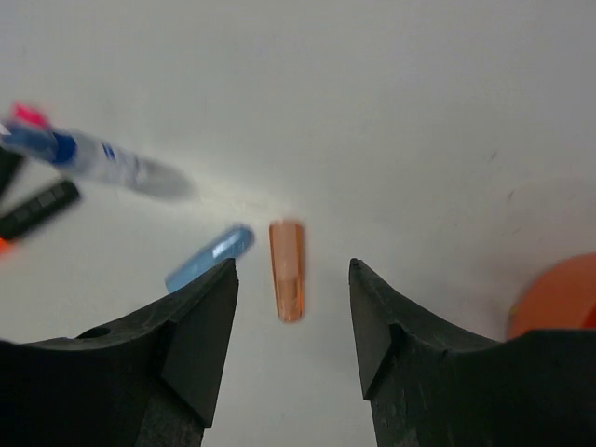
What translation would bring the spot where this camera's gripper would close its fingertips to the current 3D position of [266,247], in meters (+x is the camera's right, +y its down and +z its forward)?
(-0.028, 0.004, 0.167)

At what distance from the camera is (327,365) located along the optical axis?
0.307 m

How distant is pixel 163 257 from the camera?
321 mm

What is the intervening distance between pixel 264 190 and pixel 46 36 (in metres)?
0.255

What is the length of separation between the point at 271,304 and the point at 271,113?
167 mm

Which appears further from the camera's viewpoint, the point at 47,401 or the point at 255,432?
the point at 255,432

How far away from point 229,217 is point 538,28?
312mm

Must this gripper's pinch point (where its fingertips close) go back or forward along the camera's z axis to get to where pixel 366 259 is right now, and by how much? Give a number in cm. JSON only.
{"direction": "forward", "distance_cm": 16.1}

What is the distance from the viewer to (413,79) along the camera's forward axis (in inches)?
12.39

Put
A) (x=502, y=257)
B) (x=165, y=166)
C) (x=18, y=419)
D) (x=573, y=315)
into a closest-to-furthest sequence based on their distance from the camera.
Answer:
(x=18, y=419) < (x=573, y=315) < (x=502, y=257) < (x=165, y=166)

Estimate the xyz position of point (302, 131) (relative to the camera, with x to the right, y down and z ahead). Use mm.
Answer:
(-4, -78, 319)

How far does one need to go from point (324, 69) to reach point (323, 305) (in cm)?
20.6

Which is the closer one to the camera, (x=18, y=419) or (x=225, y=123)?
(x=18, y=419)

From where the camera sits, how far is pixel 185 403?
0.086m

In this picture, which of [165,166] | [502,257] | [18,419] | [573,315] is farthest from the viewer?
[165,166]

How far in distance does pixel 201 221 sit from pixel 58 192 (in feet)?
0.424

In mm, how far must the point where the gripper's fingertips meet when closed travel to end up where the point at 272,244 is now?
161

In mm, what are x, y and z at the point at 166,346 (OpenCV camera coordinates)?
(-29, 26, 74)

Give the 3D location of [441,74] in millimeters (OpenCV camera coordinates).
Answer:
(117, -127, 313)

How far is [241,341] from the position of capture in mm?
313

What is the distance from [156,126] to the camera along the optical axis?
1.076ft

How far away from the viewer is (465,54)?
0.313 metres

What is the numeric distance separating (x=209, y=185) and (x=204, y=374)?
9.42 inches

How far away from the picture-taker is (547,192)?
303 millimetres

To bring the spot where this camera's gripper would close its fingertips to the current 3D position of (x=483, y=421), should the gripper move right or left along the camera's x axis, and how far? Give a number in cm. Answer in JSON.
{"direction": "right", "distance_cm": 2.7}

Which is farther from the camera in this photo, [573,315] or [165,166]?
[165,166]

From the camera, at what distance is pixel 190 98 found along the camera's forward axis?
0.327m
